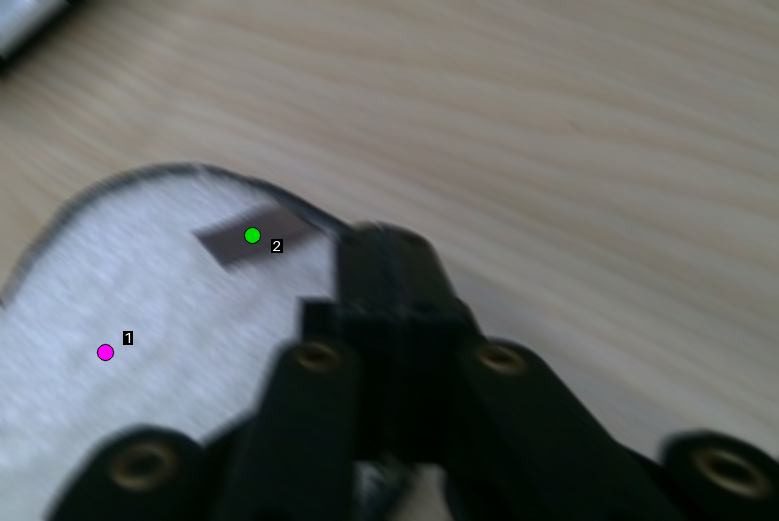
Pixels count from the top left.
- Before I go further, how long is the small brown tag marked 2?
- Approximately 2.2 centimeters
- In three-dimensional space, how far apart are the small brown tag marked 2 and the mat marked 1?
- Approximately 4.3 centimeters
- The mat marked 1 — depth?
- Approximately 12.3 centimeters
